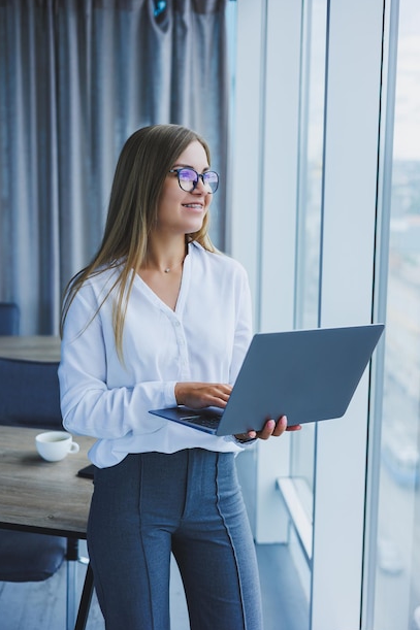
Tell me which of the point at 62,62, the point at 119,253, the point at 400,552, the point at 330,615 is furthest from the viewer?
the point at 62,62

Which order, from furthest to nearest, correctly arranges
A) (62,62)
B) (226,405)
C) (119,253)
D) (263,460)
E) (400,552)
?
(62,62) → (263,460) → (400,552) → (119,253) → (226,405)

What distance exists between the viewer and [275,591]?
9.04 ft

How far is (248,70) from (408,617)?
113 inches

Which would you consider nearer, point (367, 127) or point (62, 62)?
point (367, 127)

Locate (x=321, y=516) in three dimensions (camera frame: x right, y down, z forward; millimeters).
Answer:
(307, 554, 2068)

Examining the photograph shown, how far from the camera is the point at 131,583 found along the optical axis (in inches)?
53.3

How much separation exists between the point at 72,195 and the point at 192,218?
10.3 ft

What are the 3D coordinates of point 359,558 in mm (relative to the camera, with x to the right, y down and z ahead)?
(411, 668, 2060)

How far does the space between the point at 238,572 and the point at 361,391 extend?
2.36 ft

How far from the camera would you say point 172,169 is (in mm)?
1430

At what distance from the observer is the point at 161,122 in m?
4.39

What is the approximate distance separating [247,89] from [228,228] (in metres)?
0.97

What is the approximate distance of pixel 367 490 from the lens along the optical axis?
6.60 ft

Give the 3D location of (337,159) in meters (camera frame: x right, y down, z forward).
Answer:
(0.32, -0.39, 1.87)

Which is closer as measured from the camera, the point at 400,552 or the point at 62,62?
the point at 400,552

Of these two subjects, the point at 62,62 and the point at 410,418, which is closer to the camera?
the point at 410,418

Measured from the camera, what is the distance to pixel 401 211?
1696 mm

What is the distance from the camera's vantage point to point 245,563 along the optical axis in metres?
1.41

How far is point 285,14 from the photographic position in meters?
3.18

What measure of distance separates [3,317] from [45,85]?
56.8 inches

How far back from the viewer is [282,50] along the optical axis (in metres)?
3.13

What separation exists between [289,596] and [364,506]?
0.87 m
